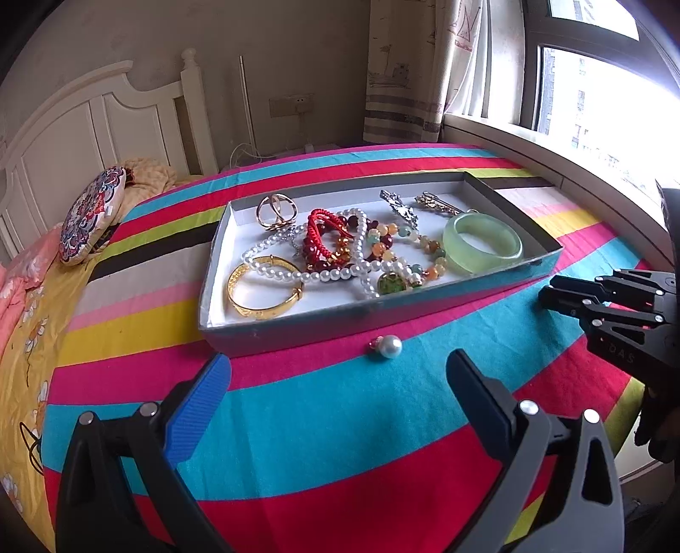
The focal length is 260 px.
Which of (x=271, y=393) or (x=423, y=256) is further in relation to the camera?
(x=423, y=256)

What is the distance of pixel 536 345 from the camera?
5.63 inches

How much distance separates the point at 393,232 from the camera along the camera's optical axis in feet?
0.729

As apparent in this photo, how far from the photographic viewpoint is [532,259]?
16.4 cm

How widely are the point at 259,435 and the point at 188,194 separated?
40.5 centimetres

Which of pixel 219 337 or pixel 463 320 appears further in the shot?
pixel 463 320

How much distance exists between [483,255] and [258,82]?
42.39 inches

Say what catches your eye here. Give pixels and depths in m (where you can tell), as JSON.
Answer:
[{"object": "gold bangle", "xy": [264, 294]}, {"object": "grey box tray", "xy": [298, 330], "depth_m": 0.146}, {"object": "window ledge", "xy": [595, 187]}, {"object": "patterned cushion", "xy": [92, 213]}, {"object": "green jade bangle", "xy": [483, 243]}, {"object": "white headboard", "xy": [106, 123]}]

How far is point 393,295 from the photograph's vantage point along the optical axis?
0.145m

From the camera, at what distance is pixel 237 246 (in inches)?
9.39

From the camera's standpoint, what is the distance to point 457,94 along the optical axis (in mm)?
566

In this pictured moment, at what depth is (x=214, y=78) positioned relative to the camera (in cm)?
71.3

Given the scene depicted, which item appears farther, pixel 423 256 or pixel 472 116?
pixel 472 116

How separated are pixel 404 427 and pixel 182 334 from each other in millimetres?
162

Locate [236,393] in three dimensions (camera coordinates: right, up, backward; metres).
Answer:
(-0.060, -0.067, -0.136)

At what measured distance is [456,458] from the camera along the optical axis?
10.1 centimetres

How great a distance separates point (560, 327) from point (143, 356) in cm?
32.4

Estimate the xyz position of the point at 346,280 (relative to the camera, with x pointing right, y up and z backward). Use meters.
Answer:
(0.005, 0.000, -0.197)
